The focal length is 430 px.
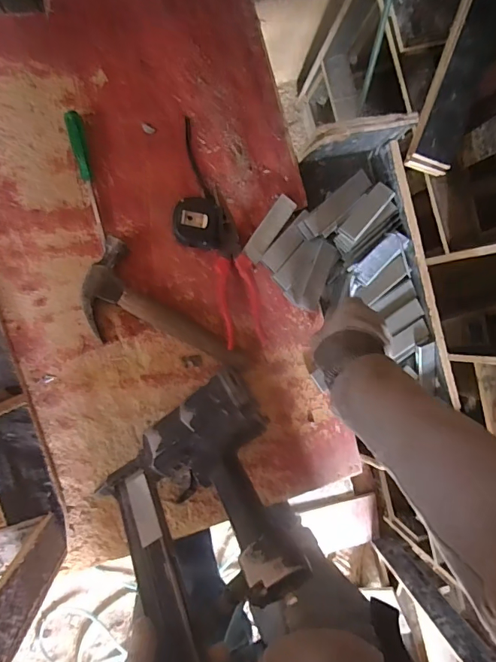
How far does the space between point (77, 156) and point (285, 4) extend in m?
0.609

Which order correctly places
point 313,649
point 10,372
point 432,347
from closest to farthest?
point 313,649 < point 10,372 < point 432,347

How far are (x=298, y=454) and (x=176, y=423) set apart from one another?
0.199 m

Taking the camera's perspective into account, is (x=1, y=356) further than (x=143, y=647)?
Yes

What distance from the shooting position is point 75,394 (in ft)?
1.902

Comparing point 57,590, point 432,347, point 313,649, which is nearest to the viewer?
point 313,649

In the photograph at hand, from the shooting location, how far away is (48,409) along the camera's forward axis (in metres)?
0.580

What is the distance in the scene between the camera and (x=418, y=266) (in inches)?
24.49

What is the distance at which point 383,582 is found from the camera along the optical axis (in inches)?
51.45

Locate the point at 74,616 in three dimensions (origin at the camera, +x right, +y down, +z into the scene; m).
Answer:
(-0.479, 0.788, 1.190)

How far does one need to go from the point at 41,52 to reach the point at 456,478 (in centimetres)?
67.8

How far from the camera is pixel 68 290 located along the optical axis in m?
0.571

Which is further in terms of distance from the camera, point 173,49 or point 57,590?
point 57,590

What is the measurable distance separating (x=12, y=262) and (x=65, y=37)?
0.298m

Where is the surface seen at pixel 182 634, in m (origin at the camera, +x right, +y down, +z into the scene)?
(-0.064, 0.297, 0.422)

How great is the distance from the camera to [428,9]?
70.8 centimetres

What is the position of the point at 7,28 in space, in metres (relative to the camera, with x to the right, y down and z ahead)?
(-0.307, -0.387, 0.551)

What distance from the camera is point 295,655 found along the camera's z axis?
35.2 cm

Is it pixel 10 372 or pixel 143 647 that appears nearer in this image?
pixel 143 647

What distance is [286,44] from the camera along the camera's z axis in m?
1.007

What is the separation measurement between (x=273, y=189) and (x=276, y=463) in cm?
39.0

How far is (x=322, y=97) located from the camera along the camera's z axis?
1.154 m

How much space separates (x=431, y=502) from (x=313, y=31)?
104.7 cm
